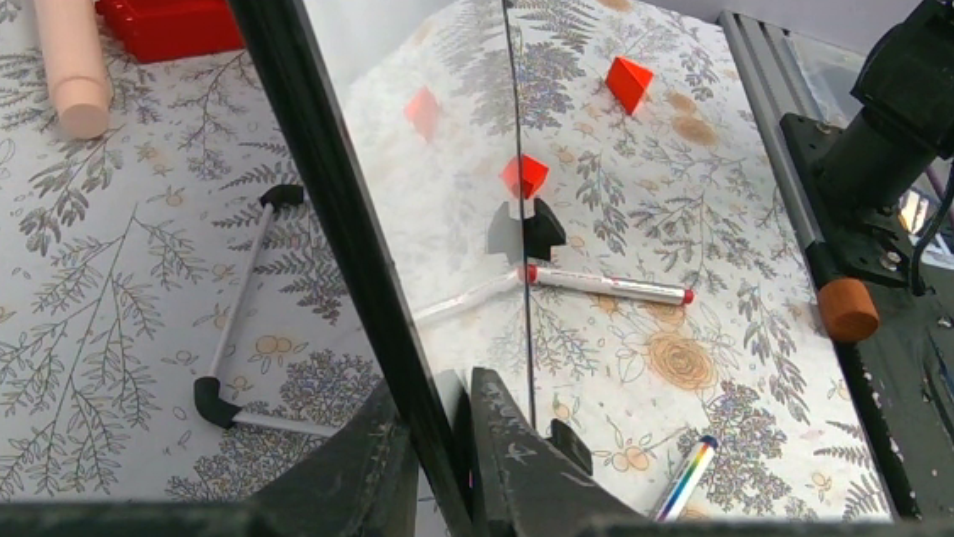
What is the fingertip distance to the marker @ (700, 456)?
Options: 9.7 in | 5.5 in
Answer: 9.7 in
